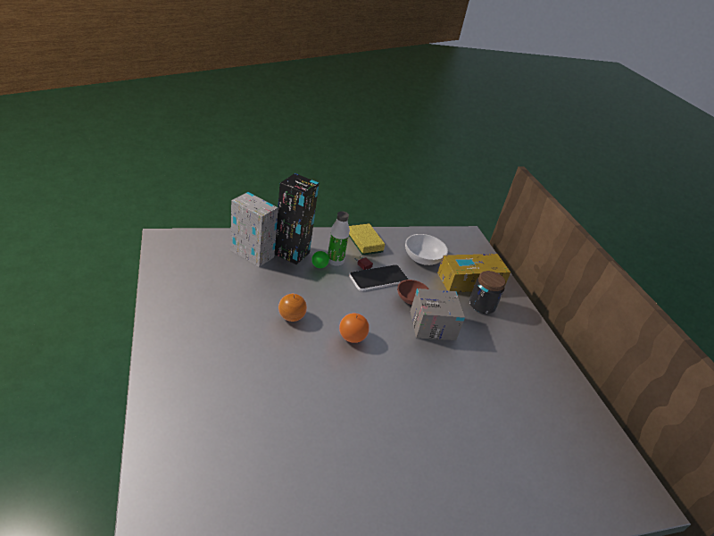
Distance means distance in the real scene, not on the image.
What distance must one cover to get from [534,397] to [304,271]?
2.132 ft

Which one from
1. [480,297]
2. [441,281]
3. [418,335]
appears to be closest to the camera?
[418,335]

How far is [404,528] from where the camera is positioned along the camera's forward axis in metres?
0.932

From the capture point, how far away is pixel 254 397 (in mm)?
1095

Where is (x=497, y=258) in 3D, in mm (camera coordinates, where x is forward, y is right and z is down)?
(1519, 396, -26)

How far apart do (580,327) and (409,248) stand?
1.671 feet

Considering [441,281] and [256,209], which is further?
[441,281]

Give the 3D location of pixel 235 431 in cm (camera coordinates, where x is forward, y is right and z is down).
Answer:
(102.8, -23.2, 31.1)

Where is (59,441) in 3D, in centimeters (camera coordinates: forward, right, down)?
(159.7, -88.2, 51.4)

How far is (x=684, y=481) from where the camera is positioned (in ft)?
3.696

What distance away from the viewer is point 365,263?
1.484m

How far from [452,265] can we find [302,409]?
59.7cm

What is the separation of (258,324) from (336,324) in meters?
0.184

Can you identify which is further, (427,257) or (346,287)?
(427,257)

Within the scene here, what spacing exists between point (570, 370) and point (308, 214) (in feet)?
2.474

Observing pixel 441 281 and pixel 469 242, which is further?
pixel 469 242

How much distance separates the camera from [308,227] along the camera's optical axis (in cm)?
142.4

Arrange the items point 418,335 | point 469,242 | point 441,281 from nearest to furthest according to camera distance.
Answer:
point 418,335 → point 441,281 → point 469,242

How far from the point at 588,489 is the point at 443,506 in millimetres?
306

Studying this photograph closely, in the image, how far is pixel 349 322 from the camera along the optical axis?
122.8cm

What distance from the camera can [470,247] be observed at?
1.659 m

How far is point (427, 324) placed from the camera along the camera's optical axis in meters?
1.281

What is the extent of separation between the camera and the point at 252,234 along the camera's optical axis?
1.377 m
